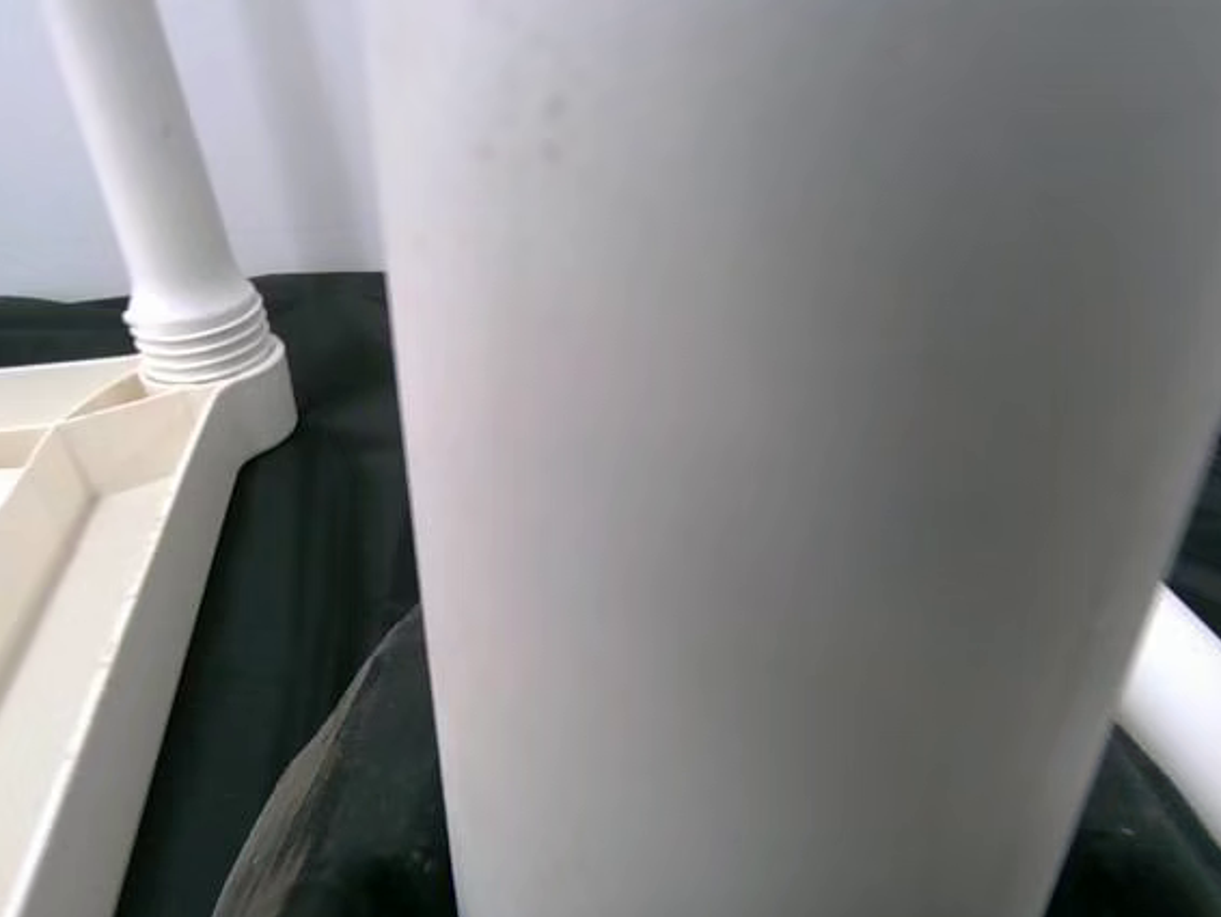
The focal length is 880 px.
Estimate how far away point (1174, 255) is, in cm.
4.4
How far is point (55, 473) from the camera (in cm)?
29.1
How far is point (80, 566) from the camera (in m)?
0.279
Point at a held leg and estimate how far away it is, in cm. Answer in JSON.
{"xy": [777, 497], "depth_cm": 4.5}
